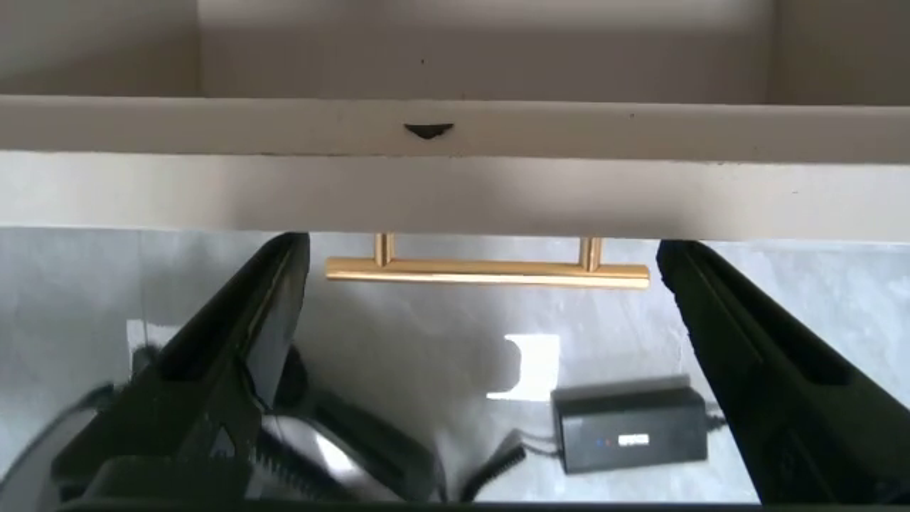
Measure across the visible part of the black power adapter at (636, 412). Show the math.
Physical size: about 12.6 cm
Endpoints: (633, 381), (643, 465)
Size in pixels = sqrt((643 - 633)^2 + (465 - 381)^2) = 85 px
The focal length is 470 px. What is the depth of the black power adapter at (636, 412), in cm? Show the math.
Distance from the camera = focal length * physical size / size in pixels = 470 * 12.6 / 85 = 69.7 cm
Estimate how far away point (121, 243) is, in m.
0.669
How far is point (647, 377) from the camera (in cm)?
67.0
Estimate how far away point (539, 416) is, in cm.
69.6
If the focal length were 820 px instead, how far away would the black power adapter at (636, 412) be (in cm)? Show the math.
Distance from the camera = focal length * physical size / size in pixels = 820 * 12.6 / 85 = 121.6 cm
